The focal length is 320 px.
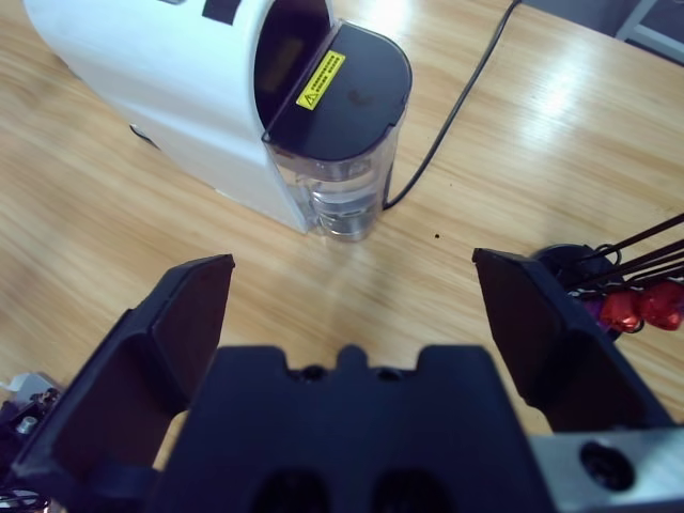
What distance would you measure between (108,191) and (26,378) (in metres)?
0.23

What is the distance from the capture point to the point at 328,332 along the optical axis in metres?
0.33

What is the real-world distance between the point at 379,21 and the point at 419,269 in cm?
34.2

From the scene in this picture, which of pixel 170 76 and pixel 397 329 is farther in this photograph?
pixel 397 329

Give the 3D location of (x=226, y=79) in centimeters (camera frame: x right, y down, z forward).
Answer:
(-6.7, -10.4, 17.1)

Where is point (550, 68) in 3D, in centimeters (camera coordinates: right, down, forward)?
(24.9, -25.3, 38.9)

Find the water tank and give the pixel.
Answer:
(342, 160)

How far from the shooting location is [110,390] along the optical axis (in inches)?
2.52

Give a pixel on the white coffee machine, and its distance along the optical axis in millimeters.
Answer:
[161,86], 197 millimeters

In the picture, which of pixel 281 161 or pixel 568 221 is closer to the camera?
pixel 281 161

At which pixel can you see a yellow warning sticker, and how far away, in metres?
(320, 81), 0.204 metres

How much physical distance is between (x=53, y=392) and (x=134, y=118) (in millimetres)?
283

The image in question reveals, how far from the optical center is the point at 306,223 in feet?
1.12

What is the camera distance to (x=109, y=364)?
64mm

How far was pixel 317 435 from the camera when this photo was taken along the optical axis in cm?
4.5

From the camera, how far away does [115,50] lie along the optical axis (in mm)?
190

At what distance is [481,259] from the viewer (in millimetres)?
116

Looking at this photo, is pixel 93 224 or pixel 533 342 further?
pixel 93 224

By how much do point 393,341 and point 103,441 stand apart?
0.28 meters

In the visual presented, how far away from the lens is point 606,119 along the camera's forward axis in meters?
0.37
